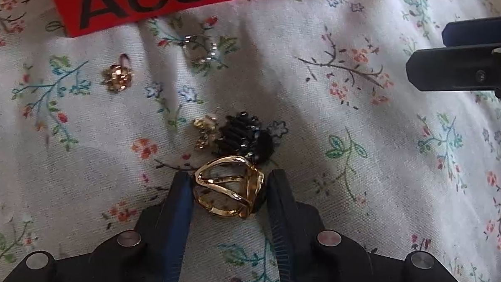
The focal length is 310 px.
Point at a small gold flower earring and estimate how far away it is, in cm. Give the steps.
Pixel: (118, 78)
Opposite edges: (107, 88), (130, 64)
Apparent span = √((130 - 107)² + (88 - 64)²) = 33 px
Physical span ≈ 1.6 cm
Depth = focal length × physical span / apparent span = 310 × 1.6 / 33 = 15.0 cm
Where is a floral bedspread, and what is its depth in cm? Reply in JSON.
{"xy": [379, 191], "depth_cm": 12.4}
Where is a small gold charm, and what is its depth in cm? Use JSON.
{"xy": [205, 130], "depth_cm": 14.1}
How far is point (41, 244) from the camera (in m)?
0.101
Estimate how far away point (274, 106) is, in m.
0.142
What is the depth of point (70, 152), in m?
0.123
